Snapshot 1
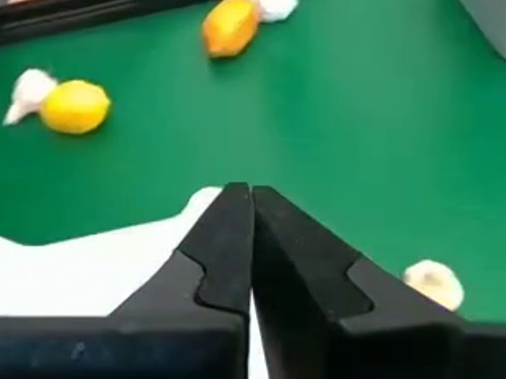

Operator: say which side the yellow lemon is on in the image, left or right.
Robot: Left.
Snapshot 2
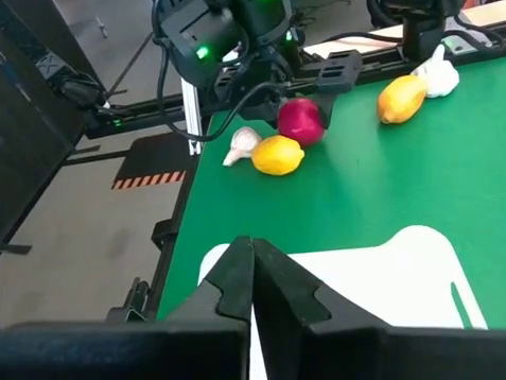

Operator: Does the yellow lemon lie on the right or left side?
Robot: Right.
